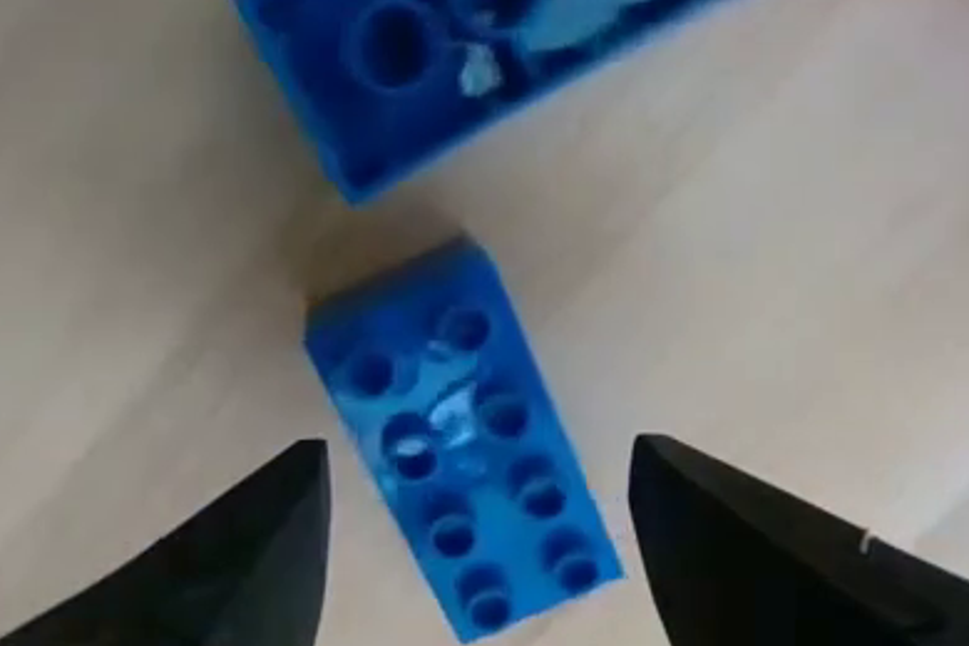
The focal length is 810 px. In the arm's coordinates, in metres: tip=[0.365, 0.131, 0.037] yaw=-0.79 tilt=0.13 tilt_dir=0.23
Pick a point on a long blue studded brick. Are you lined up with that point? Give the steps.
Long blue studded brick: at (416, 346)
Going straight down, the gripper lands at: (451, 437)
Gap right in the picture ≈ -0.006 m
Gap up in the picture ≈ 0.016 m
Picture right, in the arm's axes = (cos(yaw), sin(yaw)) = (cos(-0.79), sin(-0.79)) = (0.704, -0.710)
Picture up, in the arm's axes = (-sin(yaw), cos(yaw)) = (0.710, 0.704)
Move = gap right · picture right + gap up · picture up = -0.006 · (0.704, -0.710) + 0.016 · (0.710, 0.704) = (0.007, 0.016) m
Goal = tip + move = (0.365, 0.131) + (0.007, 0.016) = (0.372, 0.147) m
Length of the move = √(0.007² + 0.016²) = 0.017 m
Lined up (within 0.02 m)? 0.017 < 0.02, so yes
